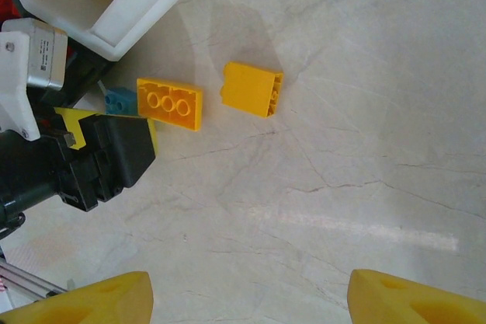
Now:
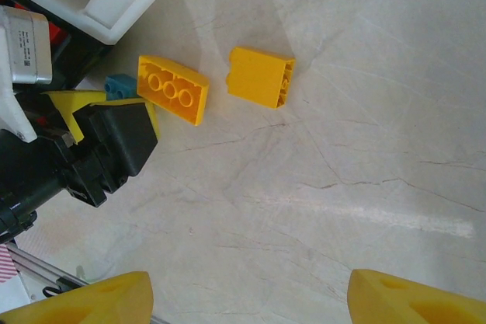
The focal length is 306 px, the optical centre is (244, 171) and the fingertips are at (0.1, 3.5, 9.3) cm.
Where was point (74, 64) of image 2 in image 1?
[77, 80]
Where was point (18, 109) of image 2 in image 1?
[27, 107]
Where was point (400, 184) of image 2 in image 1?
[381, 186]
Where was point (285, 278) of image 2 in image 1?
[276, 281]
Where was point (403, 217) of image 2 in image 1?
[384, 216]
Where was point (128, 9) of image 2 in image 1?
[132, 29]
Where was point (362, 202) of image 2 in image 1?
[346, 203]
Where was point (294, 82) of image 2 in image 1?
[282, 93]
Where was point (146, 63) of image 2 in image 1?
[144, 84]
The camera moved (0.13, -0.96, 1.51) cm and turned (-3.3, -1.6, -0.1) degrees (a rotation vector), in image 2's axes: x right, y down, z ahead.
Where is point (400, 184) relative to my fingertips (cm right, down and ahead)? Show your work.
In image 1: (381, 186)
Lens distortion: small
Without the rotation = (381, 186) rotated by (3.3, 1.6, 0.1) degrees = (391, 169)
Disparity in y = 169 − 184 = -15 px
Pixels from centre = 169 − 171 = -2 px
Depth = (focal length × move down − pixels from centre × move ahead) / disparity = (306 × (-0.96) − (-2) × 1.51) / (-15) = (-293.76 − (-3.02)) / (-15) = -290.74 / (-15) = 19.4 cm
Right of the camera = (x − centre x) × depth / focal length = (400 − 244) × 19.4 / 306 = 9.9 cm
Down from the camera = (y − centre y) × depth / focal length = (184 − 171) × 19.4 / 306 = 0.8 cm
From the fingertips = (right, down, depth) − fingertips = (9.9, 0.8, 19.4) − (0.1, 3.5, 9.3) = (9.8, -2.7, 10.1) cm
Would closing now pinch that exact spot? no
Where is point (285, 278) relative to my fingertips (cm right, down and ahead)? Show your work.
In image 1: (276, 281)
Lens distortion: small
Without the rotation = (276, 281) rotated by (3.3, 1.6, 0.1) degrees = (284, 262)
Disparity in y = 262 − 278 = -16 px
Pixels from centre = 262 − 171 = 91 px
Depth = (focal length × move down − pixels from centre × move ahead) / disparity = (306 × (-0.96) − 91 × 1.51) / (-16) = (-293.76 − 137.41) / (-16) = -431.17 / (-16) = 26.9 cm
Right of the camera = (x − centre x) × depth / focal length = (285 − 244) × 26.9 / 306 = 3.6 cm
Down from the camera = (y − centre y) × depth / focal length = (278 − 171) × 26.9 / 306 = 9.4 cm
From the fingertips = (right, down, depth) − fingertips = (3.6, 9.4, 26.9) − (0.1, 3.5, 9.3) = (3.5, 5.9, 17.6) cm
Would closing now pinch that exact spot? no
